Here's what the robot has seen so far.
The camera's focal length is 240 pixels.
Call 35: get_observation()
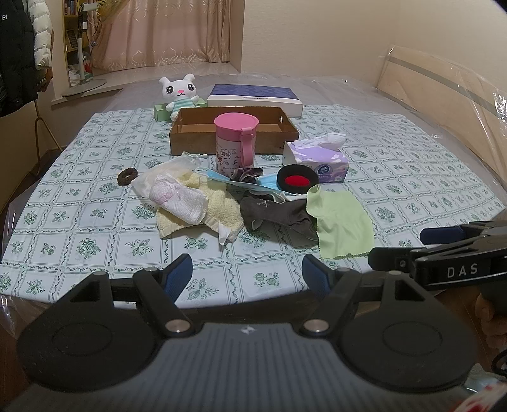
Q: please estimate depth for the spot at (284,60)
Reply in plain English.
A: From the viewpoint of this photo, the spot at (284,60) is 149.6 cm away.
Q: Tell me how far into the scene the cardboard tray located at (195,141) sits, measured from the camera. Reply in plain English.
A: The cardboard tray located at (195,141) lies at roughly 57.8 cm from the camera.
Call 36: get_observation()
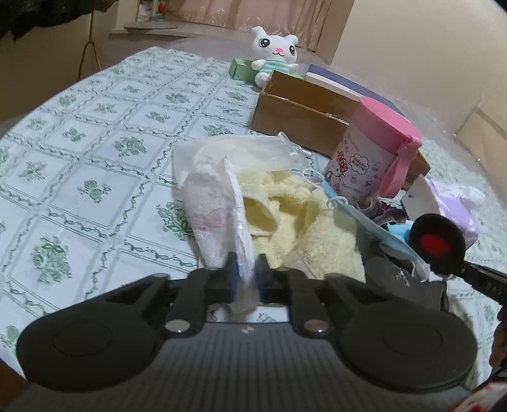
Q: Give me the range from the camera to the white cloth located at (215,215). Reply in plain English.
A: In camera coordinates, the white cloth located at (215,215) has a depth of 15.7 cm.
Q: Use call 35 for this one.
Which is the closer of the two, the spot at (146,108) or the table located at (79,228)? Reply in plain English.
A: Comparing the spot at (146,108) with the table located at (79,228), the nearer to the camera is the table located at (79,228).
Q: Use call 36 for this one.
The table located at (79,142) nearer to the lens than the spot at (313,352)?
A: nope
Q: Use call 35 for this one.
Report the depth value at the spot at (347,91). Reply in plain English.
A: The spot at (347,91) sits 133.5 cm from the camera.
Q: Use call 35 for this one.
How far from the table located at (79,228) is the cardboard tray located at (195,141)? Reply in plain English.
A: The real-world distance between the cardboard tray located at (195,141) and the table located at (79,228) is approximately 34.8 cm.
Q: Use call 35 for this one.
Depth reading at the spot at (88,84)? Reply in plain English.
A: The camera is separated from the spot at (88,84) by 142.1 cm.
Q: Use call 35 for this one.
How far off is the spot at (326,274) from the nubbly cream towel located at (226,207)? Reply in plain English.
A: The straight-line distance between the nubbly cream towel located at (226,207) and the spot at (326,274) is 32.7 cm.
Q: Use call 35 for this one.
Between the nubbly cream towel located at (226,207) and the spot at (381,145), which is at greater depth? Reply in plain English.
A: As for the nubbly cream towel located at (226,207) and the spot at (381,145), the farther away is the spot at (381,145).
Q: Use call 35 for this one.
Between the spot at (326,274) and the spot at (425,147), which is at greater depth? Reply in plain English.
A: Comparing the spot at (326,274) with the spot at (425,147), the object at greater depth is the spot at (425,147).
